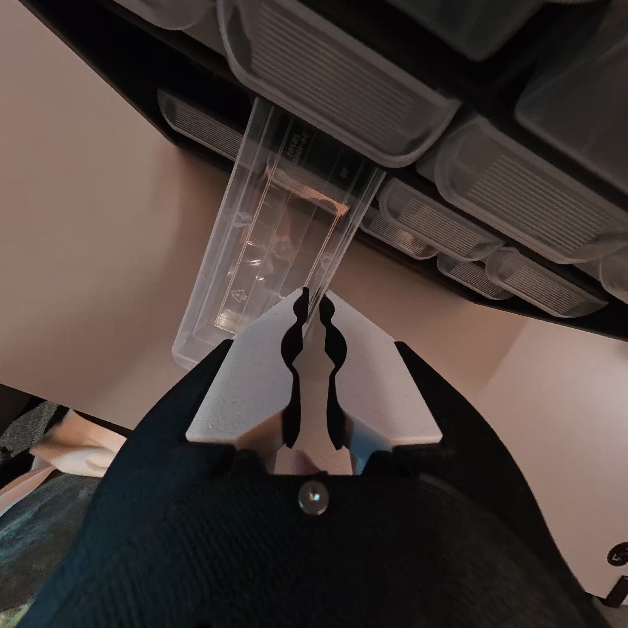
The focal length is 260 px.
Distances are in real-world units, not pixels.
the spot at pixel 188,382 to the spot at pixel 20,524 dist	32cm
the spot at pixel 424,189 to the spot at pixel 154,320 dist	21cm
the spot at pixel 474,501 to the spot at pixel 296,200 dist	15cm
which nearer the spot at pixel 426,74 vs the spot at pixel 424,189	the spot at pixel 426,74
